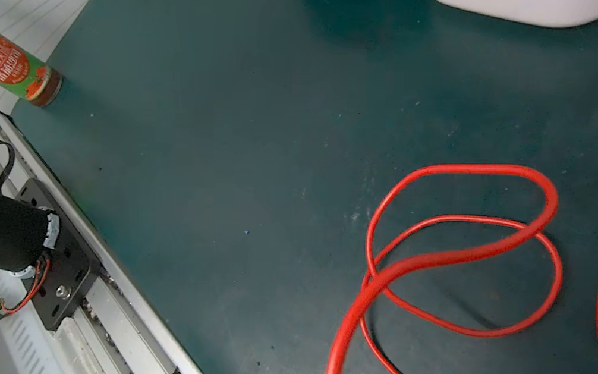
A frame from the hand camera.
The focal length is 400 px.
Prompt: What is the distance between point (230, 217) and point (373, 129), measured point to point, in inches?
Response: 5.0

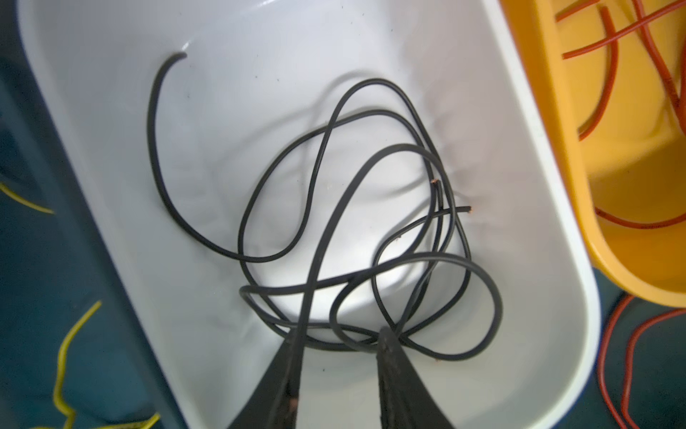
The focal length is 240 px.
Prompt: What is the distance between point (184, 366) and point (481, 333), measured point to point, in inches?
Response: 5.5

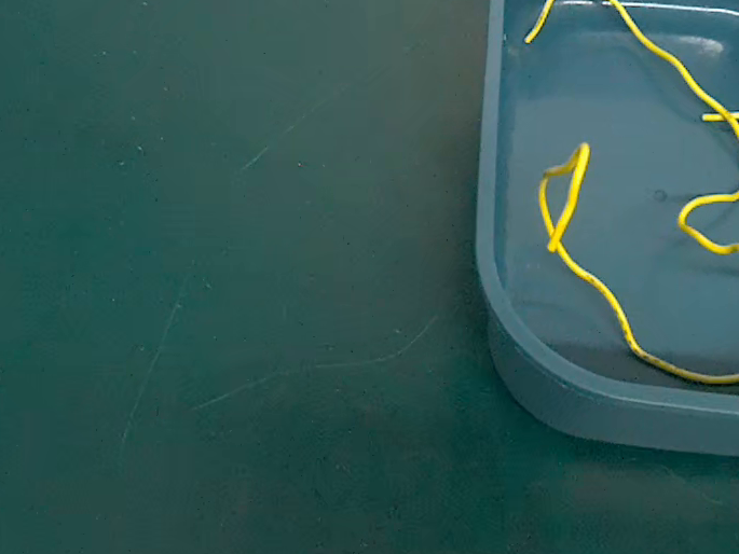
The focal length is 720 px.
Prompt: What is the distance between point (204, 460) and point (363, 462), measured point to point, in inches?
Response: 2.3

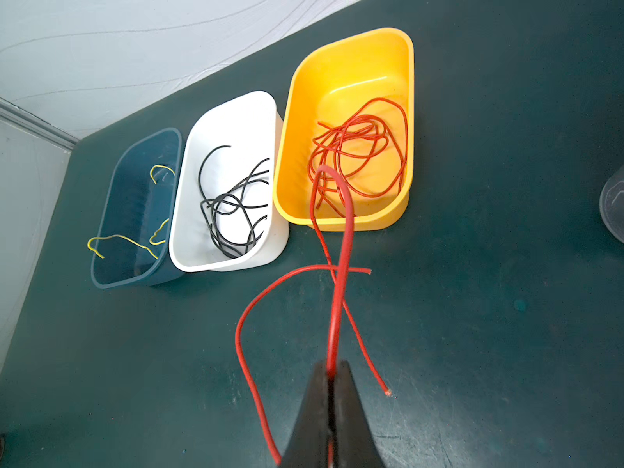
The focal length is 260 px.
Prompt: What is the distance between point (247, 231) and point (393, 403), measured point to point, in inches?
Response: 10.9

